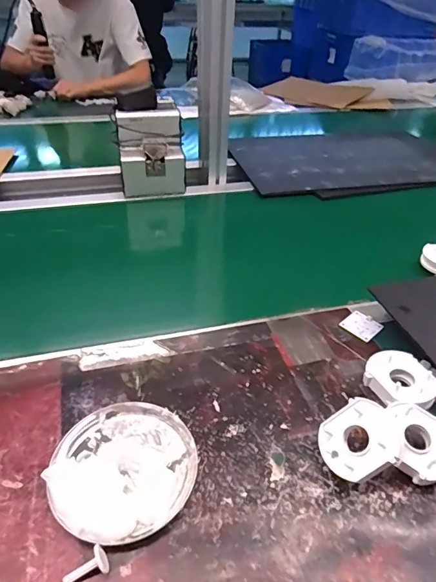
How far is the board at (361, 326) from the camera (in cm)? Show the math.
Opposite edges: (347, 316), (376, 335)
Physical size ≈ 4.5 cm
Size in pixels = √((376 - 347)² + (335 - 316)²) = 35 px
Focal length ≈ 410 px
Depth = focal length × physical size / size in pixels = 410 × 4.5 / 35 = 52.7 cm
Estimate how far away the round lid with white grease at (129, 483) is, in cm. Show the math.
Opposite edges: (41, 474), (196, 474)
Physical size ≈ 14.1 cm
Size in pixels = 196 - 41 = 155 px
Depth = focal length × physical size / size in pixels = 410 × 14.1 / 155 = 37.3 cm
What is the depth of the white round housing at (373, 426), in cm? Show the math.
Opposite edges: (323, 461), (394, 419)
Physical size ≈ 7.4 cm
Size in pixels = √((394 - 323)² + (461 - 419)²) = 82 px
Depth = focal length × physical size / size in pixels = 410 × 7.4 / 82 = 37.0 cm
